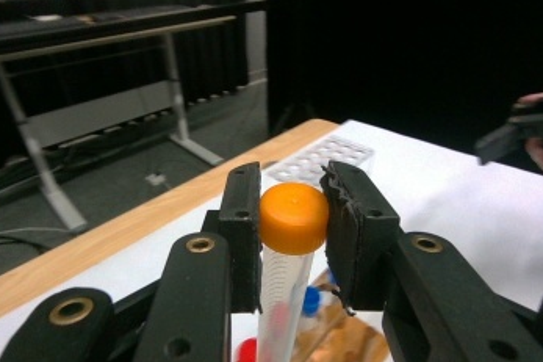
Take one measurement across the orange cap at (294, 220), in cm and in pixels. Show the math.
Actual size ~ 2.1 cm
Endpoints: (294, 182), (294, 254)
Size in the image = 254 - 182 = 72 px
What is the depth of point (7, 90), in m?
1.356
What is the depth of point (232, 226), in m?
0.076
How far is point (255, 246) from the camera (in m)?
0.078
